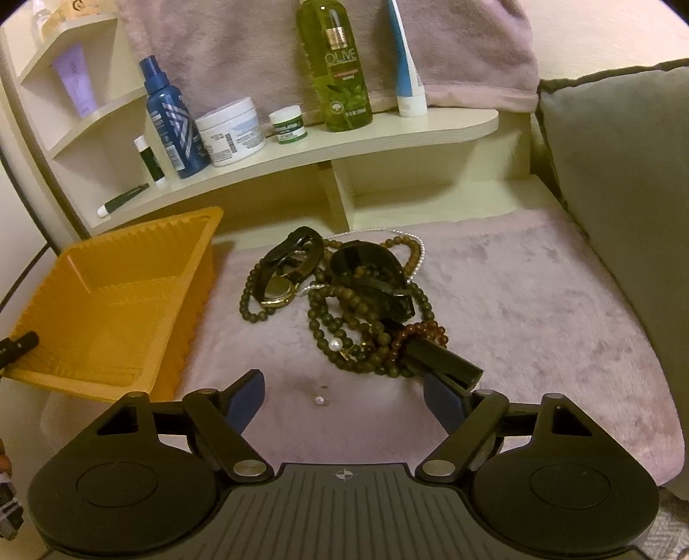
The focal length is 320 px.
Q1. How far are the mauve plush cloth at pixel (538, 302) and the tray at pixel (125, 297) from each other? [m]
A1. 0.439 m

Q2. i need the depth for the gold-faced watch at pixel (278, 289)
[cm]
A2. 26.4 cm

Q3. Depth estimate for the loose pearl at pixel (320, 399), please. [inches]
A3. 7.7 in

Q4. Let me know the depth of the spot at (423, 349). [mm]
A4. 176 mm

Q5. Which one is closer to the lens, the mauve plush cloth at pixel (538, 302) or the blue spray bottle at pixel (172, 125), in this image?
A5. The mauve plush cloth

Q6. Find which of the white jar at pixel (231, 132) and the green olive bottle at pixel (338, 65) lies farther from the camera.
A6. The white jar

